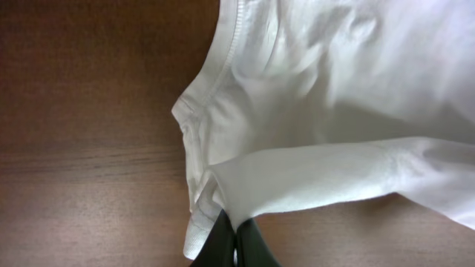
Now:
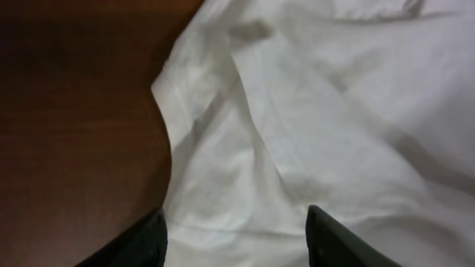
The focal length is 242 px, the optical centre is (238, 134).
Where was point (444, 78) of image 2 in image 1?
out of view
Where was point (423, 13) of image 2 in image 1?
out of view
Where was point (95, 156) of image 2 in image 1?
[153, 0]
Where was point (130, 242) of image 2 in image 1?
on the gripper
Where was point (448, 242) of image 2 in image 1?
out of view
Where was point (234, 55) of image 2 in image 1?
out of view
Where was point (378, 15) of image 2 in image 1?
out of view
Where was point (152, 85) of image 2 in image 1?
out of view
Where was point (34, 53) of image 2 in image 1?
out of view
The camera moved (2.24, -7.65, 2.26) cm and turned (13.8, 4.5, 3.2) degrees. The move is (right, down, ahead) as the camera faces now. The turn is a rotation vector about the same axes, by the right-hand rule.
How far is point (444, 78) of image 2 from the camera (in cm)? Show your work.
In image 1: out of view, so can't triangulate
Depth by eye ≈ 21.2 cm
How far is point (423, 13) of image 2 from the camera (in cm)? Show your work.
In image 1: out of view, so can't triangulate
Depth by eye ≈ 20.8 cm
